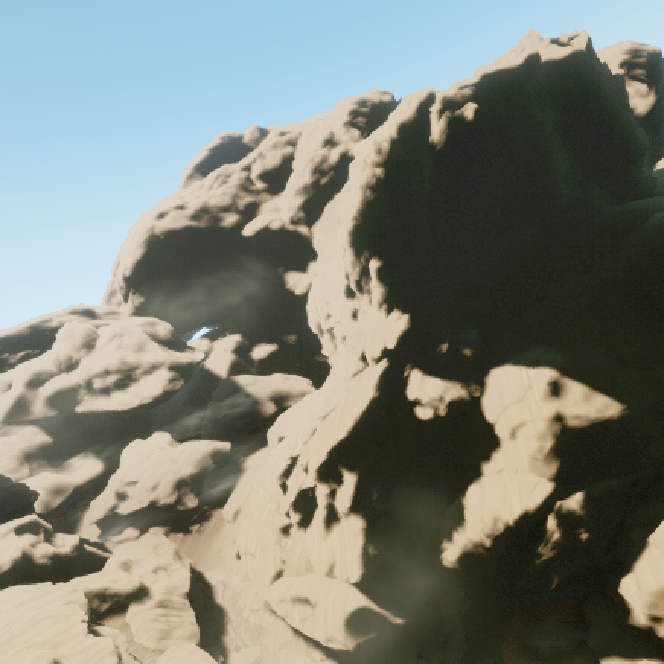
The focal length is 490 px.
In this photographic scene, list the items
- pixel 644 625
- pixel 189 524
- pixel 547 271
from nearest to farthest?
pixel 644 625 → pixel 547 271 → pixel 189 524

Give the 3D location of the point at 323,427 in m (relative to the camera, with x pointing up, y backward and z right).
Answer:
(-8.49, -45.78, -0.55)

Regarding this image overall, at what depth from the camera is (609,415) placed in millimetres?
34360

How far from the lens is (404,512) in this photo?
130ft

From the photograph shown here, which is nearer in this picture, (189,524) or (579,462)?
(579,462)

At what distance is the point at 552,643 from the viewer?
3523cm

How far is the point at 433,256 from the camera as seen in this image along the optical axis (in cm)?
4418

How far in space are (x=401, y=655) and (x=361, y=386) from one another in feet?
67.6

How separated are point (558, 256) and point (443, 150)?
49.1ft

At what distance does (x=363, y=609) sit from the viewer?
3998 cm

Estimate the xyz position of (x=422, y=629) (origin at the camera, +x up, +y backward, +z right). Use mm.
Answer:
(-22488, -39155, 7131)

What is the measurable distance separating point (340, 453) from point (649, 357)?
86.0 ft

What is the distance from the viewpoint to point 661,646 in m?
30.9

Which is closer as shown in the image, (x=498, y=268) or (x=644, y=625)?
(x=644, y=625)

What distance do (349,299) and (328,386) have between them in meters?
12.6

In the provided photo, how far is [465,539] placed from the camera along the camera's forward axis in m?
36.4

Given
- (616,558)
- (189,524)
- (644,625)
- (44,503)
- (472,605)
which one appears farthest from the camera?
(44,503)

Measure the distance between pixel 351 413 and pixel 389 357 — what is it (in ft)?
20.9

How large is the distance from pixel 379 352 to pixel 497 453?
13.0 meters

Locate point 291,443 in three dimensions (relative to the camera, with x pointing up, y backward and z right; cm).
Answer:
(-1108, -5108, -383)

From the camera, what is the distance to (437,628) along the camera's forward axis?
39949mm

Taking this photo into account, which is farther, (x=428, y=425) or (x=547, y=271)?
(x=547, y=271)

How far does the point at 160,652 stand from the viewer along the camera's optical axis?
139 feet
